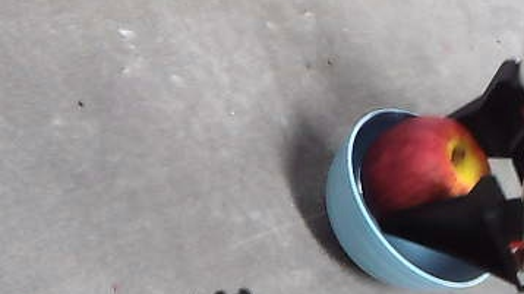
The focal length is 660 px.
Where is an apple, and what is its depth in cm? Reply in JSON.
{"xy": [425, 161], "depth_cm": 39.0}
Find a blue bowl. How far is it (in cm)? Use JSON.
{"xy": [395, 261], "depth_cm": 37.2}
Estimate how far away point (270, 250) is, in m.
0.404
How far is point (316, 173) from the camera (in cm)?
45.7
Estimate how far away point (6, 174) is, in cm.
34.4
